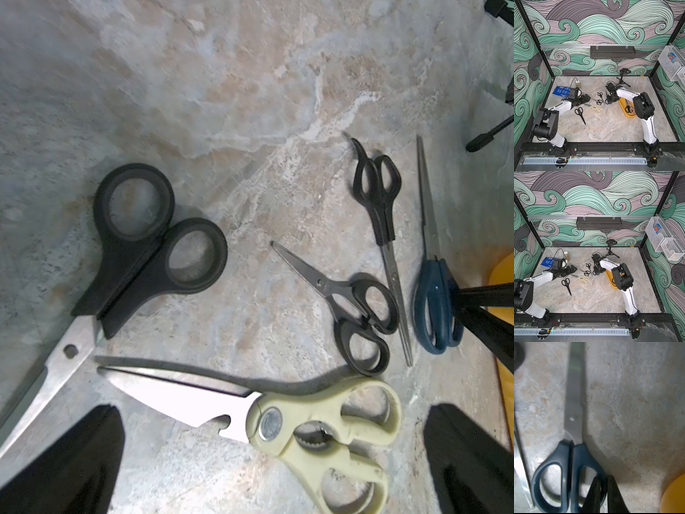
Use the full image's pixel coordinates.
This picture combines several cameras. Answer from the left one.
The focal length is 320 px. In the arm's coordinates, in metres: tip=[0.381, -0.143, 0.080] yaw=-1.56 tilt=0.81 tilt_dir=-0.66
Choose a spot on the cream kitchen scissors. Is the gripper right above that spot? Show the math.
Cream kitchen scissors: pixel (317, 422)
Spot straight below the gripper: (192, 370)
Offset right in the image ~ 0.079 m
Offset up in the image ~ -0.039 m
Image right, in the arm's axes = (cos(yaw), sin(yaw)) = (cos(-1.56), sin(-1.56)) = (0.011, -1.000)
Image up, in the arm's axes = (-sin(yaw), cos(yaw)) = (1.000, 0.011)
Move = offset right * image right + offset up * image up = 0.079 * (0.011, -1.000) + (-0.039) * (1.000, 0.011) = (-0.038, -0.079) m
Target = tip + move = (0.381, -0.143) + (-0.038, -0.079) = (0.343, -0.222) m
Distance to move = sqrt((-0.038)**2 + (-0.079)**2) = 0.088 m
Lined up (within 0.02 m)? 0.088 >= 0.02, so no
